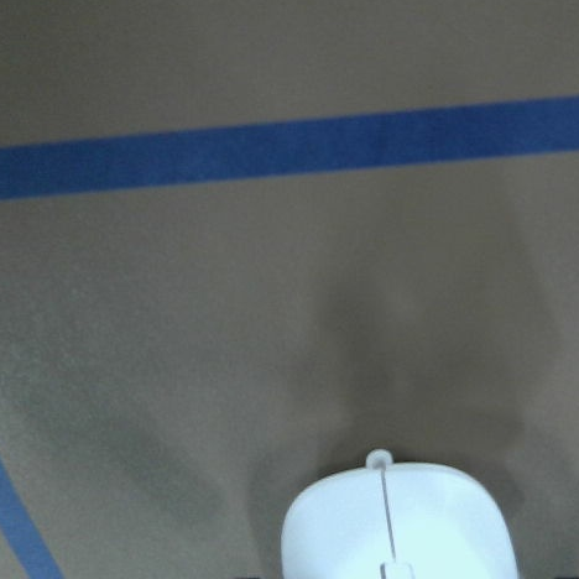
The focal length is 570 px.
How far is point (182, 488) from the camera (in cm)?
14.9
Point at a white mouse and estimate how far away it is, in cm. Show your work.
Pixel: (386, 520)
Edge pixels: (286, 514), (501, 514)
Apparent size = 501 - 286 = 215 px
Physical size ~ 5.2 cm
Depth = focal length * physical size / apparent size = 570 * 5.2 / 215 = 13.8 cm
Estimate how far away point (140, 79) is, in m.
0.10
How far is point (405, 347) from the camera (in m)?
0.13
